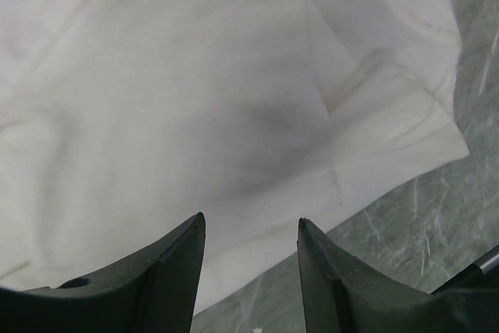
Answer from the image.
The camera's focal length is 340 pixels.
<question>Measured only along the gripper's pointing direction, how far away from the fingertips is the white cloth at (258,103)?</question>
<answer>8.4 cm</answer>
